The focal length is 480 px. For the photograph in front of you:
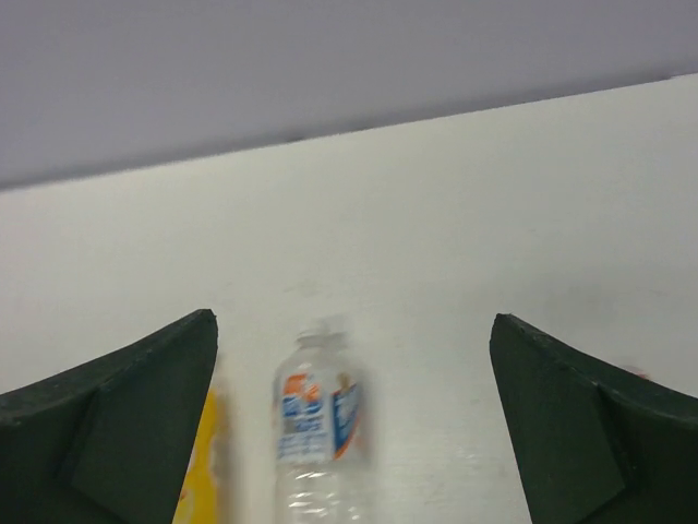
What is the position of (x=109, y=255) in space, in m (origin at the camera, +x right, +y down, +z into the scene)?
(-0.306, -0.008, 0.611)

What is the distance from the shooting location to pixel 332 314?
1.595 feet

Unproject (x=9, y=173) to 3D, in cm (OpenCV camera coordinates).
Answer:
(-49.2, -12.9, 69.2)

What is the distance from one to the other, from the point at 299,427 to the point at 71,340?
0.35m

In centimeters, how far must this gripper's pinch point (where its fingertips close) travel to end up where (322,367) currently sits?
26.2

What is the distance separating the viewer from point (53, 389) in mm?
85

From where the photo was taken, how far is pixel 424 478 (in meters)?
0.39

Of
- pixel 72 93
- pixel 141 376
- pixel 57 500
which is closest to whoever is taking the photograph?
pixel 57 500

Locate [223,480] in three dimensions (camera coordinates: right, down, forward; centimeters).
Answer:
(-11.6, 20.3, 44.0)

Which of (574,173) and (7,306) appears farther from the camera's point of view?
(7,306)

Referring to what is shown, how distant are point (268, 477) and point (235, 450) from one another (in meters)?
0.04

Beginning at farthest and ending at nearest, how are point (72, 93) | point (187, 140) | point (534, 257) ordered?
point (187, 140)
point (72, 93)
point (534, 257)

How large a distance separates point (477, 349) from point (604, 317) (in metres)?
0.12

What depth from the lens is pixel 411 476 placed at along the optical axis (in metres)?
0.40

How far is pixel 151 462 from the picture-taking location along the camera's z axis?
0.10m

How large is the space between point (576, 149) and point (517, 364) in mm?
446

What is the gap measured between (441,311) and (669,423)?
1.300 feet

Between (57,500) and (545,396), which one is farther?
(545,396)

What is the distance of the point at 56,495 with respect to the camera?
2.83 inches

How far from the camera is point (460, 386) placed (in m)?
0.42

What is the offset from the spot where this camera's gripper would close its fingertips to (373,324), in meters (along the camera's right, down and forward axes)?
(0.023, 0.044, 0.319)

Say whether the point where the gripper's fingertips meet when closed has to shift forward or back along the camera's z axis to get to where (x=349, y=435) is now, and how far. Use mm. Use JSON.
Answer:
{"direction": "forward", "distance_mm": 234}

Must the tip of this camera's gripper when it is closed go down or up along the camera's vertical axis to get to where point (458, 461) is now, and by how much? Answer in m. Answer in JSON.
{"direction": "down", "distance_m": 0.148}

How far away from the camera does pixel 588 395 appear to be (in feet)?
0.27

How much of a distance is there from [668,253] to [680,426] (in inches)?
17.18

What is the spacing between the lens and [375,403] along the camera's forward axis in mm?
432

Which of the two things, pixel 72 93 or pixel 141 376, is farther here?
pixel 72 93
